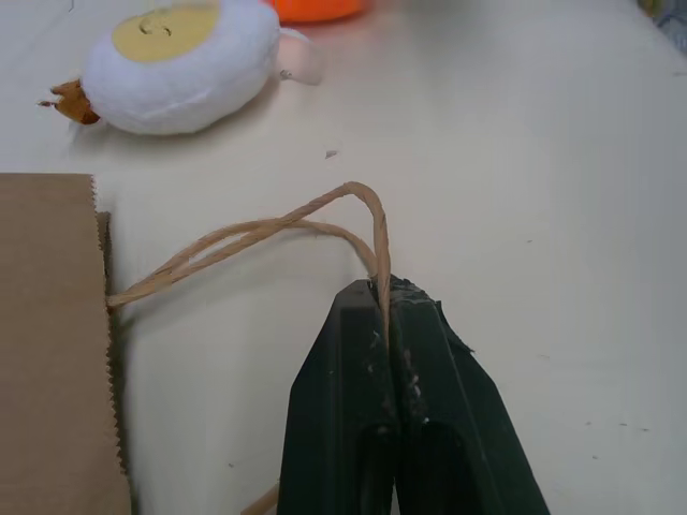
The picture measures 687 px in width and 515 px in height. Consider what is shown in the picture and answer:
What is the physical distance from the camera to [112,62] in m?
0.159

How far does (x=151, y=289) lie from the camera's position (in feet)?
0.381

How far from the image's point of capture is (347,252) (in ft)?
0.400

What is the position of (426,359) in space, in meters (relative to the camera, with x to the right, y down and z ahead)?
(0.013, 0.016, 0.066)

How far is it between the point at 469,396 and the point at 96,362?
0.087m

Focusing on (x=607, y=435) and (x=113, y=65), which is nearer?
(x=607, y=435)

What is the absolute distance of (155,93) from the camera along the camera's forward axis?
15.6 centimetres

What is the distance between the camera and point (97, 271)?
0.114 metres

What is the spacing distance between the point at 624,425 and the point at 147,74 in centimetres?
18.3

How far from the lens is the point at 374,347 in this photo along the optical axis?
0.221 ft

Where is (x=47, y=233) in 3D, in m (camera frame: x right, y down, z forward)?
(-0.083, -0.007, 0.117)

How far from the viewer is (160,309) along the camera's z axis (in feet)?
0.390

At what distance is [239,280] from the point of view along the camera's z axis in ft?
0.396

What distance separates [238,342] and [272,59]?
0.398 ft

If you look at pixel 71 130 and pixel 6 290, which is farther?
pixel 71 130

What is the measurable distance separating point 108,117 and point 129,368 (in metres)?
0.105

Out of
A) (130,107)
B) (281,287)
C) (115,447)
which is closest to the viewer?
(115,447)

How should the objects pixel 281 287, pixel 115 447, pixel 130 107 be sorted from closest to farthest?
pixel 115 447, pixel 281 287, pixel 130 107

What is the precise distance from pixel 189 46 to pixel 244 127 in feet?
0.118

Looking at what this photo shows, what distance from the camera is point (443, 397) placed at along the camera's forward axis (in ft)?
0.199

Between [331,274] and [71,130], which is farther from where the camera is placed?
[71,130]

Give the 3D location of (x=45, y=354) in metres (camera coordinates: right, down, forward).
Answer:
(-0.071, 0.022, 0.099)
